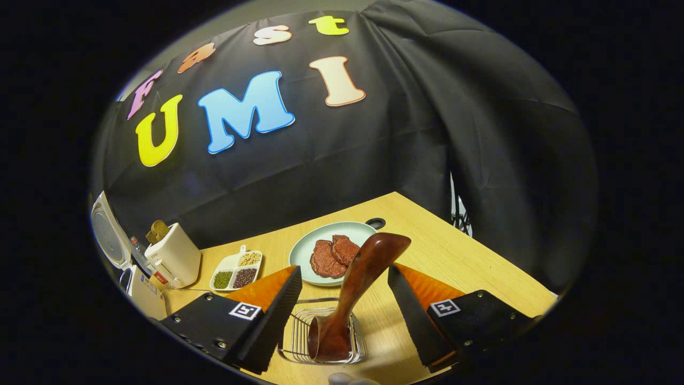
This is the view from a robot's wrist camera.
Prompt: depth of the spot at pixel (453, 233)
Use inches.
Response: I'd estimate 11.6in.

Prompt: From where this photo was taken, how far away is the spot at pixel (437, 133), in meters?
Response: It's roughly 0.587m from the lens.

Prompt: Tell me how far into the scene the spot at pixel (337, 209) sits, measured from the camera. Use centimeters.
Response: Looks like 65.2cm.

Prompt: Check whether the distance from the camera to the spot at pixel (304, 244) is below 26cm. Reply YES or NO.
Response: NO

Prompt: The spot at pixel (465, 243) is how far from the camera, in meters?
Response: About 0.256m.

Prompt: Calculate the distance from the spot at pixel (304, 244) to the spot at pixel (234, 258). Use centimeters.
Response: The distance is about 21.7cm.

